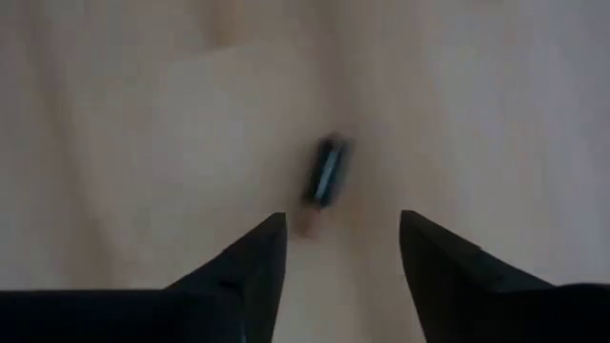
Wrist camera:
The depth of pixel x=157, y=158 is 14.9 cm.
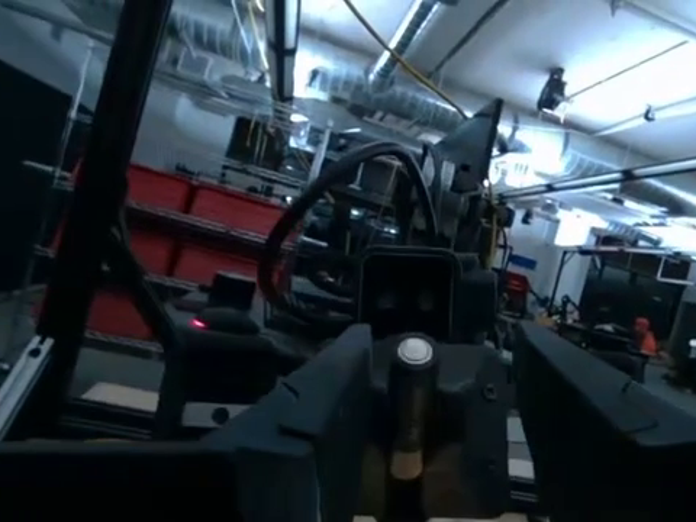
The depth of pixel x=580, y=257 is 469.7 cm.
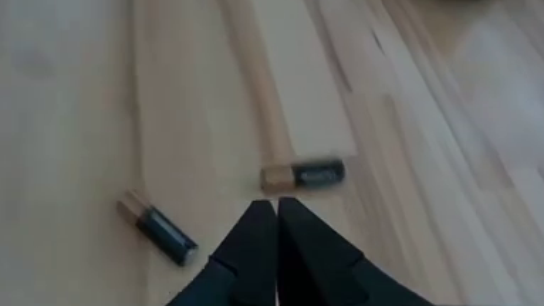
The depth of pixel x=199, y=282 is 6.7 cm.
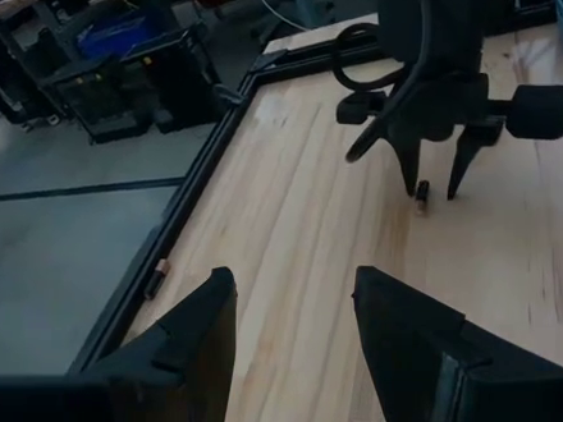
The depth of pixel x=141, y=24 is 285.7 cm.
